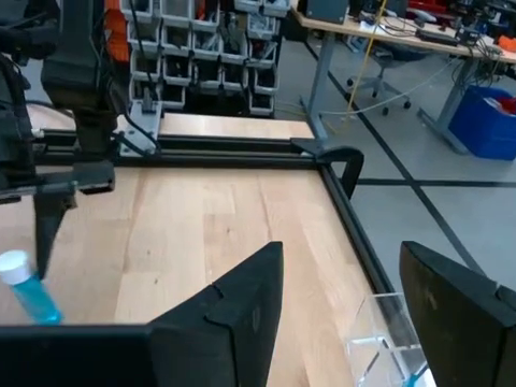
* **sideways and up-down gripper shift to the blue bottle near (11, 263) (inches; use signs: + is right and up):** -10.2, -3.8
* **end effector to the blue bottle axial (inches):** 6.0
